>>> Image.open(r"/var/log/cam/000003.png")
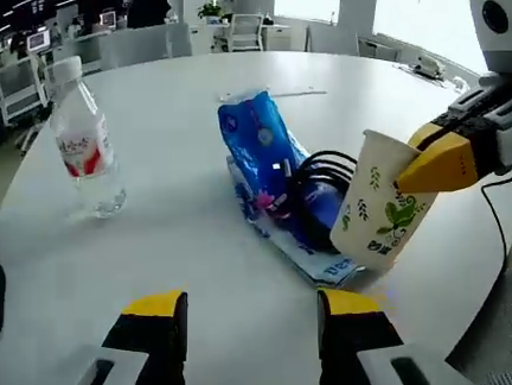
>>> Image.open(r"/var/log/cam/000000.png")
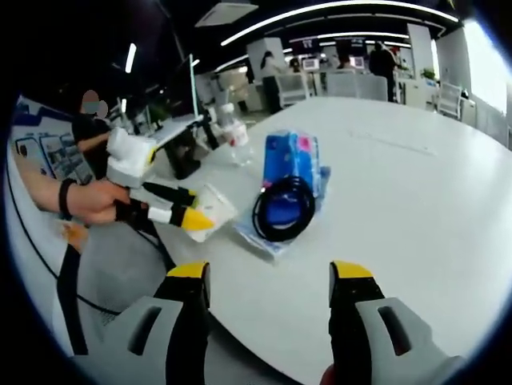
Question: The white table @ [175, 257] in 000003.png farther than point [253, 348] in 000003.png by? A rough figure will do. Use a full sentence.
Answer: Behind point [253, 348] in 000003.png, at a greater camera distance, sits the white table @ [175, 257] in 000003.png, by 2 inches.

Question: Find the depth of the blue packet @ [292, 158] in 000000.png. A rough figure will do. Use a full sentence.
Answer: The distance from the camera to the blue packet @ [292, 158] in 000000.png is 12 inches.

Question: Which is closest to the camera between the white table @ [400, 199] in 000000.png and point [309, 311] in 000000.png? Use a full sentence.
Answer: Comparing the white table @ [400, 199] in 000000.png and point [309, 311] in 000000.png, the smaller distance from the camera belongs to point [309, 311] in 000000.png.

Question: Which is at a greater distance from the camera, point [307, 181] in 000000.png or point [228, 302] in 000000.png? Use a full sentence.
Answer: Depth comparison of point [307, 181] in 000000.png and point [228, 302] in 000000.png: the farther is point [307, 181] in 000000.png.

